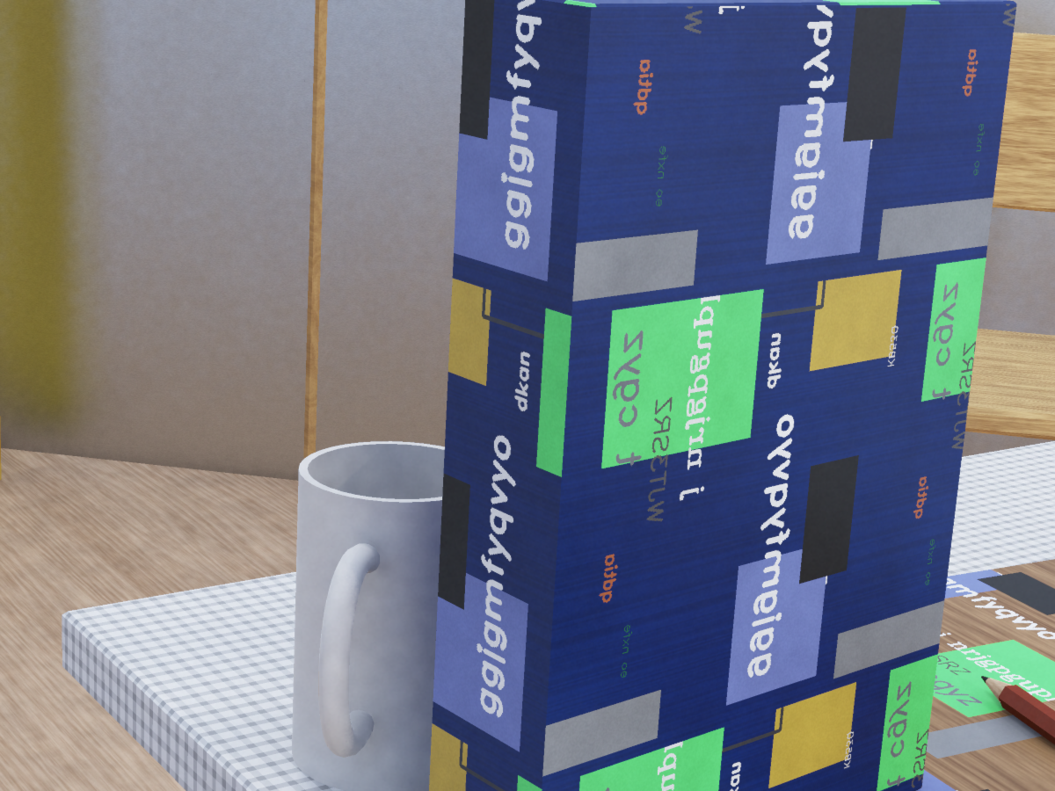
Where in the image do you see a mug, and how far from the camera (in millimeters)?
[386,606], 657 millimeters

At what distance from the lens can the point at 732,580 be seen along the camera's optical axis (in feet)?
1.973

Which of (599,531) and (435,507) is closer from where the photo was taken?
(599,531)

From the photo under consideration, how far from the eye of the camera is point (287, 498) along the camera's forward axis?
10.393 feet

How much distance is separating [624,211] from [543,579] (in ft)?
0.354

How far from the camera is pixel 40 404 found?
330.8cm

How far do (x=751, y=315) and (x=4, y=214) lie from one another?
2826mm

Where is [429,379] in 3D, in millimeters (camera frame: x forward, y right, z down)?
(3174, -160, -27)

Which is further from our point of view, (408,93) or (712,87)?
(408,93)

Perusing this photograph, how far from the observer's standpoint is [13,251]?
324.4cm

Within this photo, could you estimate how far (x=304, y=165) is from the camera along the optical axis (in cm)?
311.8

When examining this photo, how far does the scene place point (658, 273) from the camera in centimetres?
54.8

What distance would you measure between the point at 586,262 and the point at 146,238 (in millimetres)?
2754

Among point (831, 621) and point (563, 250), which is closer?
point (563, 250)

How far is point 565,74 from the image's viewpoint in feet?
1.702

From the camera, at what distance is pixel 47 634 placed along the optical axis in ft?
8.467

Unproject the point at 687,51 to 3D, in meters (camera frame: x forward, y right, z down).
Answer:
(0.534, 0.044, -0.095)

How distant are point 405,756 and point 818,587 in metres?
0.157
